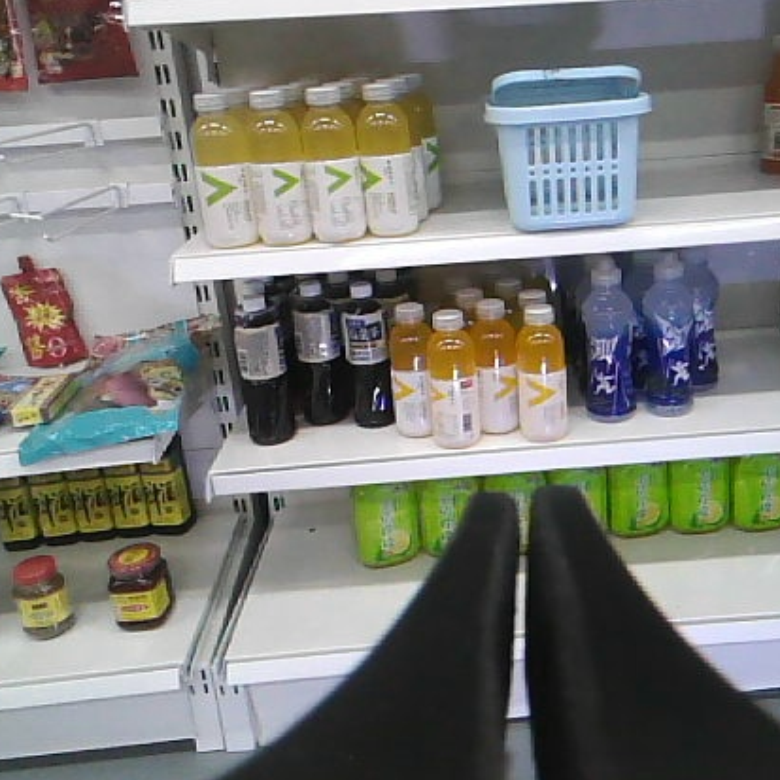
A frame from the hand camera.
distance from the light blue basket @ <569, 169> to the white shelves @ <737, 592> is roughly 67 centimetres
Of the two, the white shelves @ <737, 592> and the light blue basket @ <569, 169>, the one nearest the camera is the light blue basket.
In reality, the light blue basket @ <569, 169> is 17 centimetres wide.
